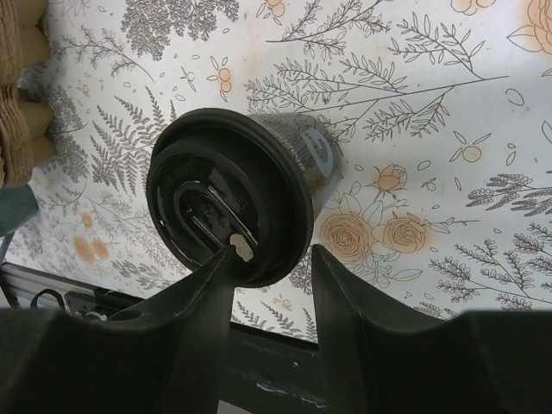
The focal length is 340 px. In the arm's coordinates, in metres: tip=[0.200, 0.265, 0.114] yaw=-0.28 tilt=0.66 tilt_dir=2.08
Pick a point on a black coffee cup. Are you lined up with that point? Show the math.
Black coffee cup: at (250, 180)
Spot straight below the gripper: (273, 254)
Offset right in the picture: about -0.006 m
Offset up in the picture: about 0.036 m
Picture right, in the arm's axes = (cos(yaw), sin(yaw)) = (cos(-0.28), sin(-0.28)) = (0.961, -0.276)
Picture up, in the arm's axes = (-sin(yaw), cos(yaw)) = (0.276, 0.961)
Move = offset right * picture right + offset up * picture up = -0.006 * (0.961, -0.276) + 0.036 * (0.276, 0.961) = (0.004, 0.036) m
Target = tip + move = (0.200, 0.265) + (0.004, 0.036) = (0.204, 0.301) m
Length of the move = sqrt(0.004^2 + 0.036^2) = 0.036 m
Lined up (within 0.02 m)? 0.036 >= 0.02, so no
